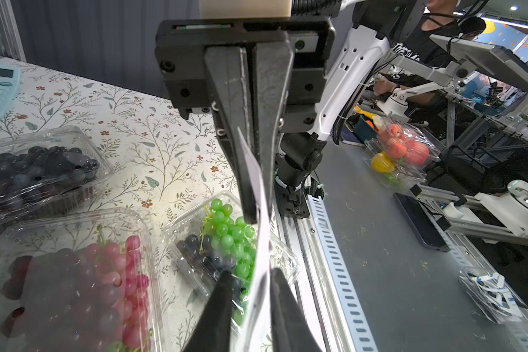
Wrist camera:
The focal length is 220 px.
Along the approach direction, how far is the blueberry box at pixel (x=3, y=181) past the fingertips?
0.175 metres
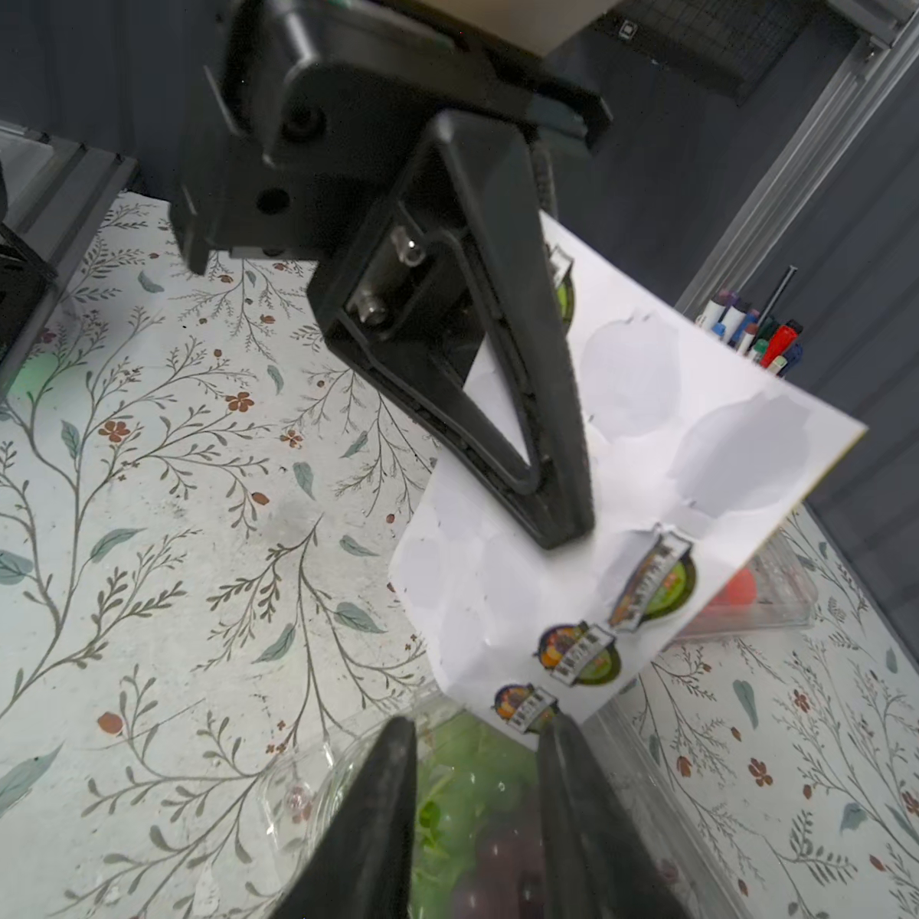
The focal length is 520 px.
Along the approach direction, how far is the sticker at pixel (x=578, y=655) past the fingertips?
0.016 metres
